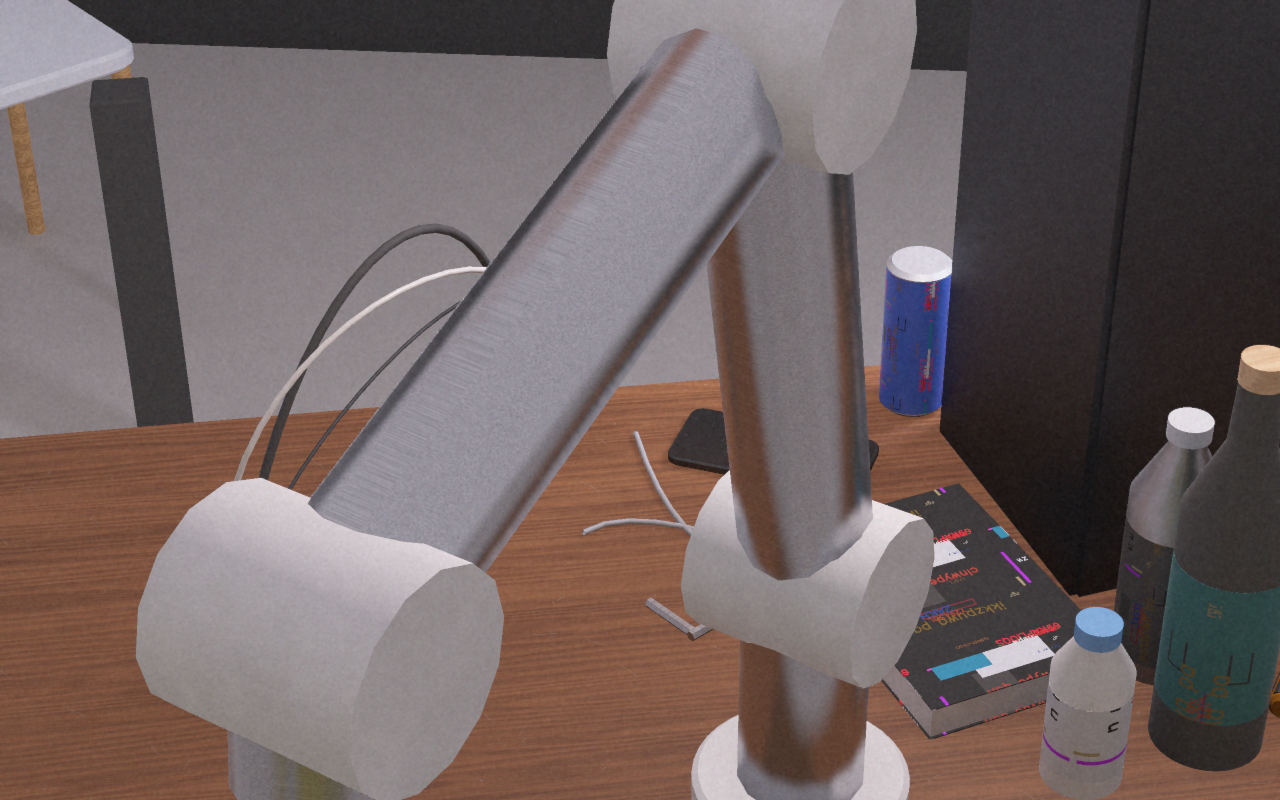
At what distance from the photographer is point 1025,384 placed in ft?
5.71

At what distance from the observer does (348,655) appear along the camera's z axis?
3.134 ft

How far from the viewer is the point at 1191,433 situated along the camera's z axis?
61.26 inches

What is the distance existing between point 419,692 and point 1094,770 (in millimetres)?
683

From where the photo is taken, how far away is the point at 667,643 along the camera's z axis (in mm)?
1693

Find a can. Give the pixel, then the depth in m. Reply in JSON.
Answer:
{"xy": [914, 330], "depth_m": 1.881}

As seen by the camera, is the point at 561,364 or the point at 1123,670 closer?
the point at 561,364

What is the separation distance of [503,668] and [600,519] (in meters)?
0.19

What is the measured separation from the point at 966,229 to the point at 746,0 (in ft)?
2.26

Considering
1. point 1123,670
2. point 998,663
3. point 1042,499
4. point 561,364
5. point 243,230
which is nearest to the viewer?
point 561,364

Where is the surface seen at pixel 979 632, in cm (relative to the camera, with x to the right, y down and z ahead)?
(23.7, 16.2, 165.9)

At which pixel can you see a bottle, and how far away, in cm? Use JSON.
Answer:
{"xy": [1225, 589], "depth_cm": 149.7}

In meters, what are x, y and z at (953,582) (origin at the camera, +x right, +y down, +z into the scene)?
(0.225, 0.131, 1.706)

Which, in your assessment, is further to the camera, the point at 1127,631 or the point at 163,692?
the point at 1127,631

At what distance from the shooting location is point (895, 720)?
162.3 cm

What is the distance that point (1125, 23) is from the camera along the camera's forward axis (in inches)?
59.01

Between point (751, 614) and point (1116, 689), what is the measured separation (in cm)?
26.3

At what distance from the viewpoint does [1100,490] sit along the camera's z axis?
168.4 cm

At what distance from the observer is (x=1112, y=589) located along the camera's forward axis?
68.54 inches
